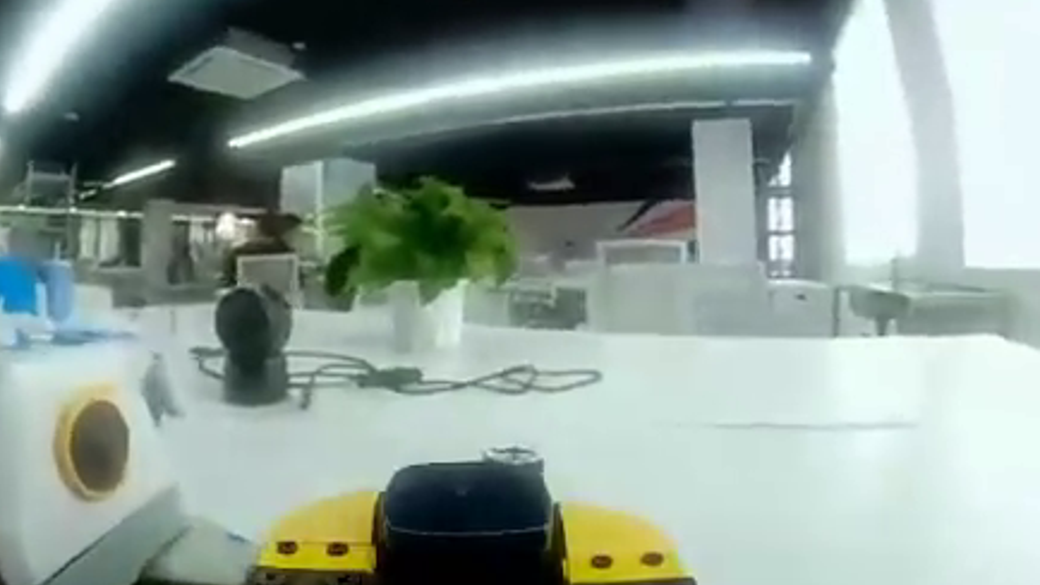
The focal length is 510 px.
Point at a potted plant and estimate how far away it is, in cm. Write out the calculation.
Location: (422, 240)
Endpoints: (351, 202), (463, 289)
Size in the image = sqrt((463 - 351)**2 + (289 - 202)**2) = 142 px
True size ~ 26.3 cm
Distance from the camera = focal length * true size / size in the image = 510 * 26.3 / 142 = 94.5 cm
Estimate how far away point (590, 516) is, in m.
0.088
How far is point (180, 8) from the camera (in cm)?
249.5
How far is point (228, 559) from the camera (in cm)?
12.0
